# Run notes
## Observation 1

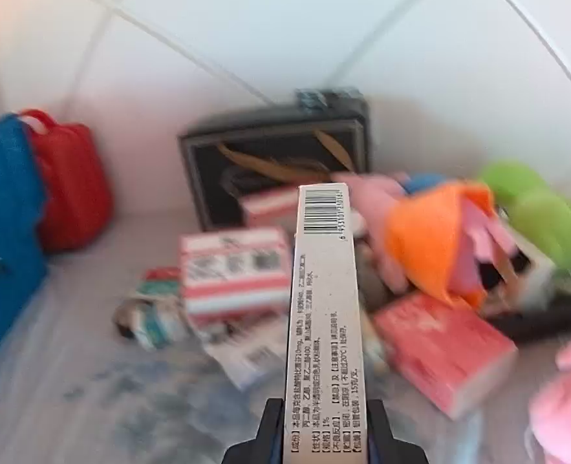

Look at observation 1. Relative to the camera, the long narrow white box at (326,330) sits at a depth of 13 centimeters.
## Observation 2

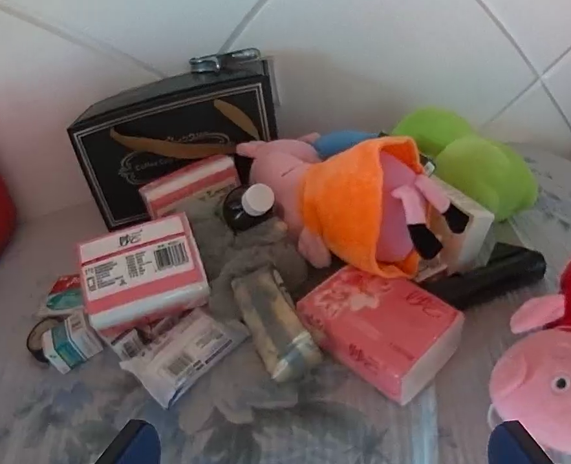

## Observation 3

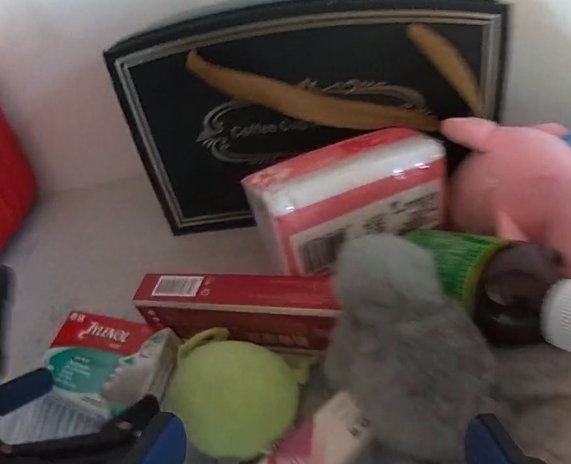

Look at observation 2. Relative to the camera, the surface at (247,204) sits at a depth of 36 centimeters.
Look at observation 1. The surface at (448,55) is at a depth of 56 centimeters.
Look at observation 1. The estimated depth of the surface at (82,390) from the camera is 40 centimeters.
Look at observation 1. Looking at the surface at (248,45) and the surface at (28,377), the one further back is the surface at (248,45).
